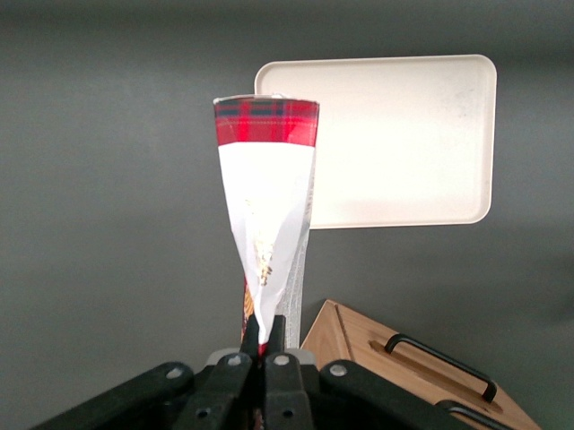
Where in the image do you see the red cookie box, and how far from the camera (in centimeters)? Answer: (266,207), 13.5 cm
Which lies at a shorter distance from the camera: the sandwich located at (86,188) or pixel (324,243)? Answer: Not in the image.
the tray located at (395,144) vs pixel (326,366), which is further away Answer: The tray located at (395,144).
